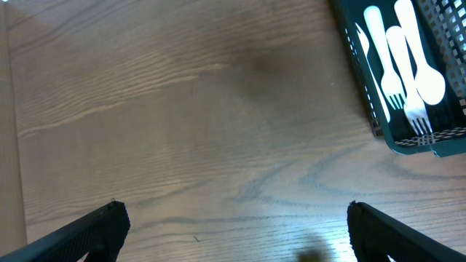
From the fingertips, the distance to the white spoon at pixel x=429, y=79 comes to 36.8 centimeters.
